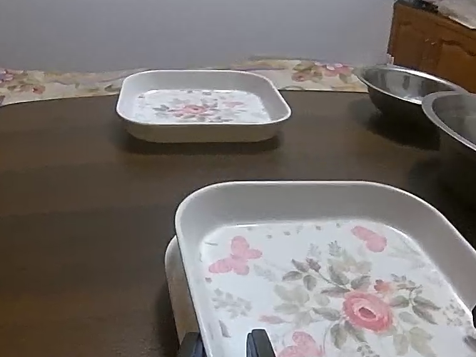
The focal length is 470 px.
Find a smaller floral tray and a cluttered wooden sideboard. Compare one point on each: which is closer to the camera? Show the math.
Smaller floral tray: at (162, 105), depth ≈ 42.1 cm
Cluttered wooden sideboard: at (475, 51), depth ≈ 163.3 cm
Compare the depths: 42.1 < 163.3
Closer to the camera: smaller floral tray
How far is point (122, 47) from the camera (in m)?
2.02
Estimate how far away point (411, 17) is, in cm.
203.2
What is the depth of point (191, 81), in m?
0.46
